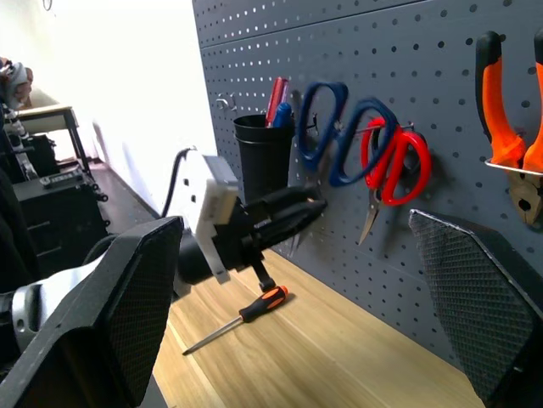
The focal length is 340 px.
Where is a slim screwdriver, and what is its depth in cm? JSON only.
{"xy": [276, 297], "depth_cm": 53.2}
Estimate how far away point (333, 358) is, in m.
0.428
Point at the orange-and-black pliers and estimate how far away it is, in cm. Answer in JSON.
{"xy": [510, 153], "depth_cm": 25.0}
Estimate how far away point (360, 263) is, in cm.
50.0
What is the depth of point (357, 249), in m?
0.494
